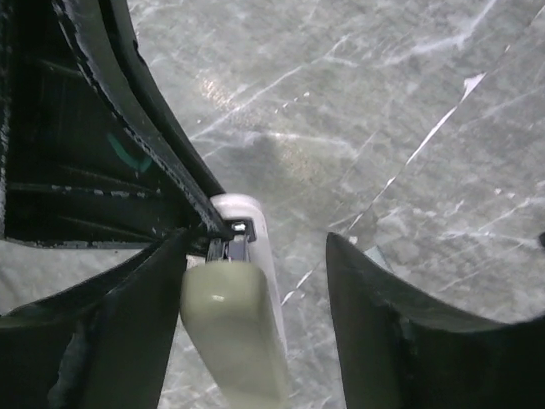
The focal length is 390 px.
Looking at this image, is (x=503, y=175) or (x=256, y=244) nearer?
(x=256, y=244)

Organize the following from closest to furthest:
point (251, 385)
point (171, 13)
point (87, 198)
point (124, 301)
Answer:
point (124, 301)
point (87, 198)
point (251, 385)
point (171, 13)

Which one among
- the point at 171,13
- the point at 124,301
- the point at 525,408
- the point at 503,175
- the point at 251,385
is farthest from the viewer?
the point at 171,13

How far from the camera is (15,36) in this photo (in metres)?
0.09

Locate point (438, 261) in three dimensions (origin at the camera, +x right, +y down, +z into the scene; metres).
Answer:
(0.133, 0.045, 0.316)

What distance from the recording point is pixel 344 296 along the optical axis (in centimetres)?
11.0

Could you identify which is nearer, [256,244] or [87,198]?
[87,198]

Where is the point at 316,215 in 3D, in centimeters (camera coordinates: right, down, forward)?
(3.6, 0.9, 32.6)

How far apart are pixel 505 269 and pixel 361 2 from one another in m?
0.25

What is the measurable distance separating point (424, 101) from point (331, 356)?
222mm

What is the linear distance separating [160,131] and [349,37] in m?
0.25

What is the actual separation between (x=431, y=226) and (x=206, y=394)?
0.23m

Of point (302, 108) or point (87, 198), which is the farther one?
point (302, 108)

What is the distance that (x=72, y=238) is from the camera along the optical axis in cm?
13.8

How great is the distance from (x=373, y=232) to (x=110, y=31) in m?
0.26

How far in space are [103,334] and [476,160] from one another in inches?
12.52

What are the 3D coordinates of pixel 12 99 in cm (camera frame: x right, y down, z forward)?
(-6.9, -2.8, 10.2)

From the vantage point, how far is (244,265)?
5.09 inches

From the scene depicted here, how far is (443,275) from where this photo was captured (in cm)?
31.5

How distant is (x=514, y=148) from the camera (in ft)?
1.04

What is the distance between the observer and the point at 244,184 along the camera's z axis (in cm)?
33.2

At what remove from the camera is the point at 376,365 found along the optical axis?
0.255ft

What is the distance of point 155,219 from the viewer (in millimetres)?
147
